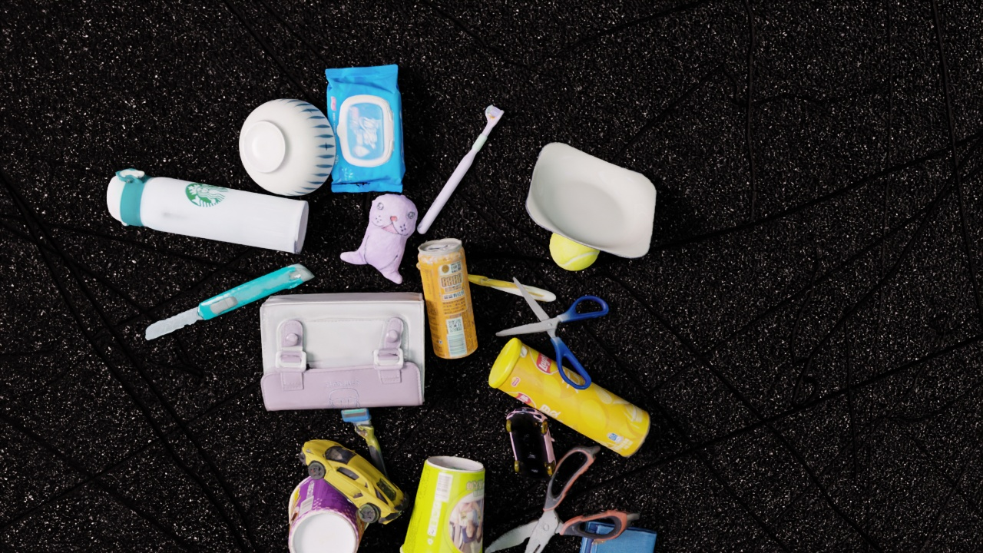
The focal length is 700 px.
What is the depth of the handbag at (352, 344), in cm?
88.4
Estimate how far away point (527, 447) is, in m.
0.922
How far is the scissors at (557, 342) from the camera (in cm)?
92.0
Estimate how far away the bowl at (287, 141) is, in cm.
83.5
